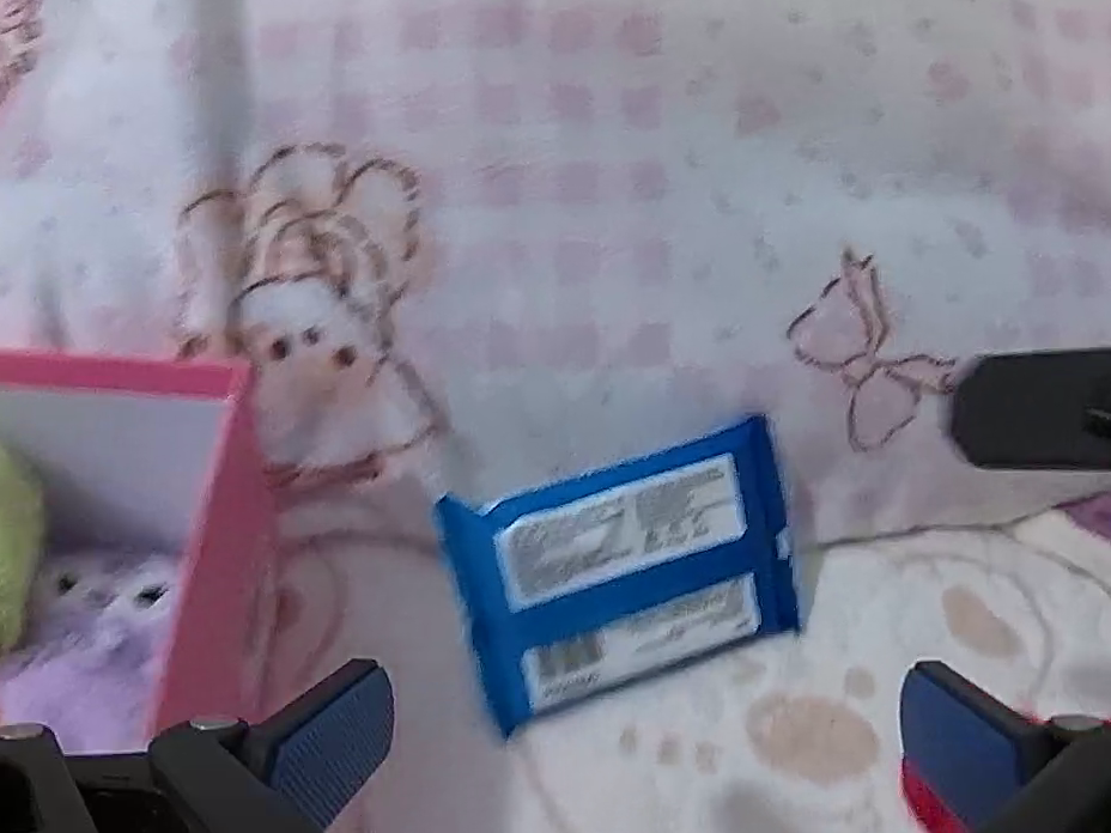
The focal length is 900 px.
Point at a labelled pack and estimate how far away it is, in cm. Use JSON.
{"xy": [600, 581], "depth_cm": 30.0}
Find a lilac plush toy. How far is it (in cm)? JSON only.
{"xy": [80, 678], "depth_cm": 22.4}
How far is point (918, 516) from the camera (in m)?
0.373
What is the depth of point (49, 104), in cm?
25.3
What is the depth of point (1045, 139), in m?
0.319
